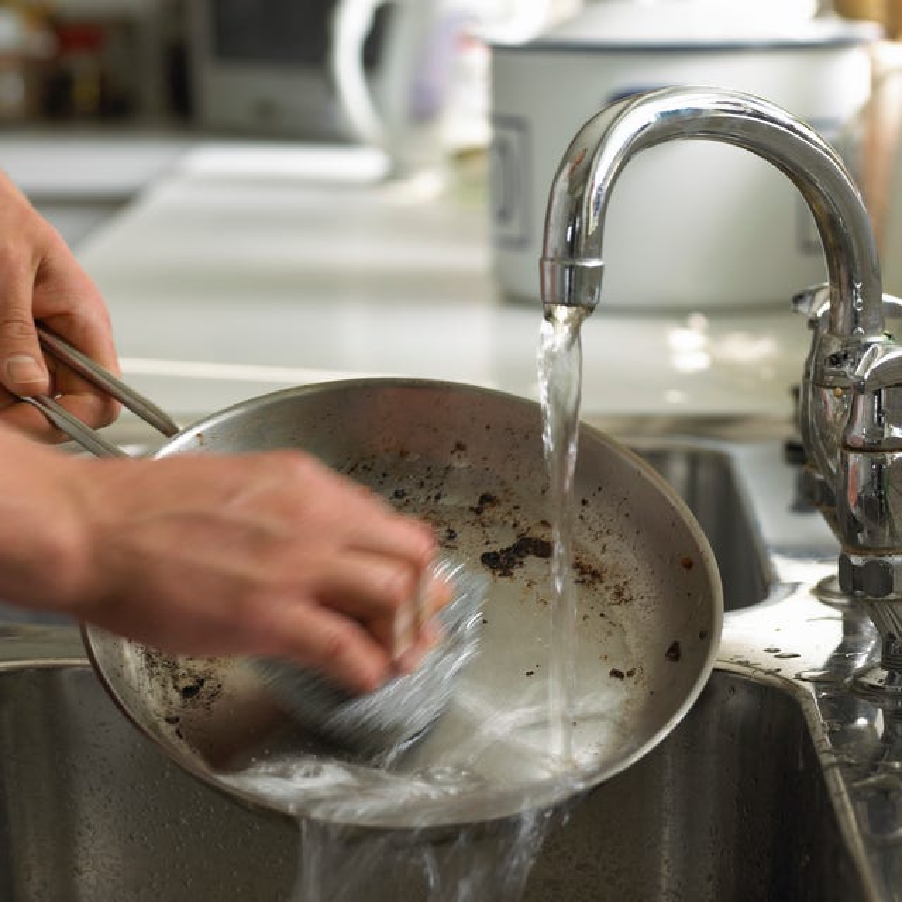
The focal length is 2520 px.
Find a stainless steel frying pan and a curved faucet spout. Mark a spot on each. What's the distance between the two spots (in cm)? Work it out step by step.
Stainless steel frying pan: pixel (508, 678), depth ≈ 110.3 cm
Curved faucet spout: pixel (727, 127), depth ≈ 101.3 cm
Difference in the image plane ≈ 24.6 cm
Depth difference = 110.3 - 101.3 = 9.0 cm
Distance = √(difference in the image plane² + depth difference²) = √(24.6² + 9.0²) = 26.2 cm
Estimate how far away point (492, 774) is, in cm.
103.8
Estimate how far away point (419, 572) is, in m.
0.905
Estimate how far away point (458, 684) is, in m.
1.091
